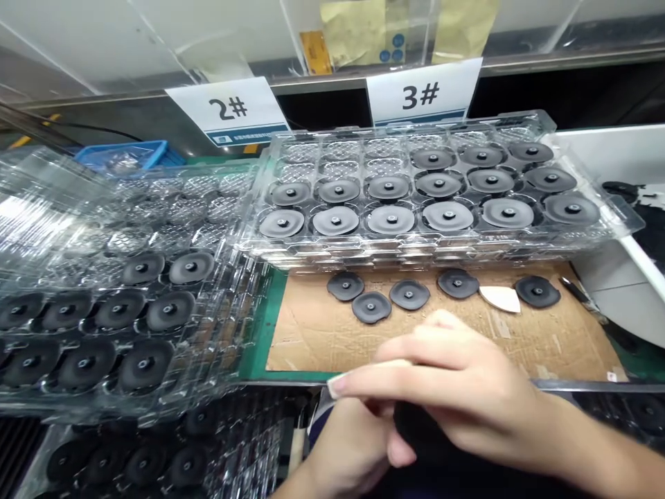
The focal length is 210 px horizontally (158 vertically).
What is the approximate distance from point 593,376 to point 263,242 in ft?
1.73

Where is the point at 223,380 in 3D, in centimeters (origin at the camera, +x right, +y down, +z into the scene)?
(-14.0, 23.0, 31.2)

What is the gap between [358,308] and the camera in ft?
1.14

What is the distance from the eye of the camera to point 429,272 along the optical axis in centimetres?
36.1

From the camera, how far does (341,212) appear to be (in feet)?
0.99

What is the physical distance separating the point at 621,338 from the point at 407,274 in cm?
32.3

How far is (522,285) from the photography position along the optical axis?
30.2 centimetres

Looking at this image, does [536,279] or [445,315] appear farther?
[536,279]

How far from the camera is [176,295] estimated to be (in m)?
0.32

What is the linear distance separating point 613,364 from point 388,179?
0.47 meters

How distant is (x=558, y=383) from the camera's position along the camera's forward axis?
24.6 cm

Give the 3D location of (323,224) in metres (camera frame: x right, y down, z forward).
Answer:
(-0.010, -0.044, 0.297)

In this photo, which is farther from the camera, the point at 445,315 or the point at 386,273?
the point at 386,273

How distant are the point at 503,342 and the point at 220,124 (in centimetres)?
80.9

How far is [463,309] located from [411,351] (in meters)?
0.27

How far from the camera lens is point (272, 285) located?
0.42m

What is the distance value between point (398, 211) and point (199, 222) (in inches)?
13.12

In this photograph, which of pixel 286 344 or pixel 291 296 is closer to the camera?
pixel 286 344

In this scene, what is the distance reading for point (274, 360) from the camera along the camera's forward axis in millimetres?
347

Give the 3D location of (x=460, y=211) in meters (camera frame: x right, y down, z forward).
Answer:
(0.167, -0.066, 0.255)

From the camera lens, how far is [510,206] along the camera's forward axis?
240 mm
